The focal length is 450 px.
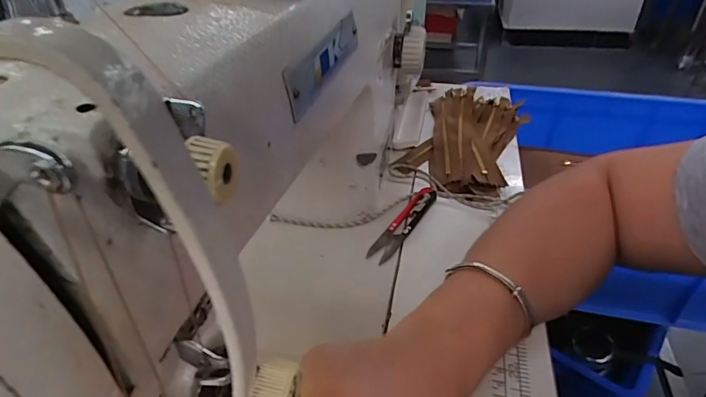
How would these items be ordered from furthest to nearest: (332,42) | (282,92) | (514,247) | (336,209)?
(336,209), (514,247), (332,42), (282,92)

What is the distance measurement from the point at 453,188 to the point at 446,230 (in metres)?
0.055

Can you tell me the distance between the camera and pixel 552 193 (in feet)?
1.127

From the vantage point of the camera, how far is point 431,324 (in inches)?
9.98

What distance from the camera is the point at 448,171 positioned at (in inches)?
18.39

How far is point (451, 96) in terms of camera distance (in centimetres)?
59.1

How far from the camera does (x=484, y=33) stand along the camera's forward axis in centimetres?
254.9

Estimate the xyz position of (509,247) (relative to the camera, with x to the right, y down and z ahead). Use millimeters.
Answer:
(107, 34, 306)

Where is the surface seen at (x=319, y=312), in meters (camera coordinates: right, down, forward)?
(-0.025, 0.086, 0.338)

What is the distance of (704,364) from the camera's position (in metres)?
1.022

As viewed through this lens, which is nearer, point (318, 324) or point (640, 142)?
point (318, 324)

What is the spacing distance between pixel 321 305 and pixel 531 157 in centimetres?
52.8

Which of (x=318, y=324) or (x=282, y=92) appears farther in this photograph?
(x=318, y=324)

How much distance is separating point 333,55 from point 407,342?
159mm

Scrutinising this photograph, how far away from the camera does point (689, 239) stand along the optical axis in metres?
0.286

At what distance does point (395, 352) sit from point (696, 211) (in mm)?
209

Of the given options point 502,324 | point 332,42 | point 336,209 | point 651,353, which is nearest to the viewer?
point 332,42

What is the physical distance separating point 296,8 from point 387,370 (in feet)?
0.582

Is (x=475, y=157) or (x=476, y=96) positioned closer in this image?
(x=475, y=157)

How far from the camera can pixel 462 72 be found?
2360mm

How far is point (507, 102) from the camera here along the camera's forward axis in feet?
1.916

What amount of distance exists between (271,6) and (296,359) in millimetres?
224

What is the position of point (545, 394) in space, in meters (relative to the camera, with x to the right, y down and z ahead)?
(0.123, 0.125, 0.285)
